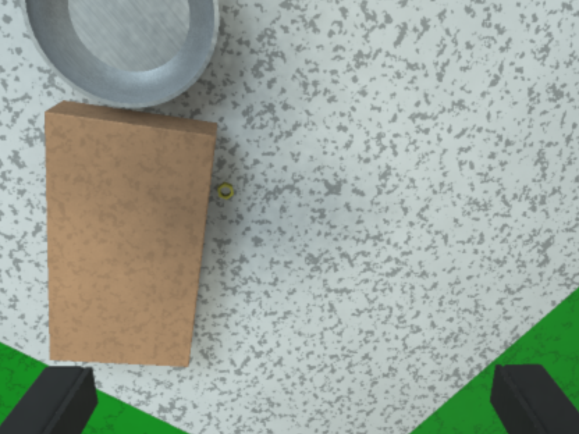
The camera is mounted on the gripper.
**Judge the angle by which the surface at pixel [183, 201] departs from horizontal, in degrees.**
0

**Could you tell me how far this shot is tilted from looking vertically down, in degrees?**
25

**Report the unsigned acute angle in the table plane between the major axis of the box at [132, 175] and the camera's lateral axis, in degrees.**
80

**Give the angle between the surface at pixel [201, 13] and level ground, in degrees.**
43

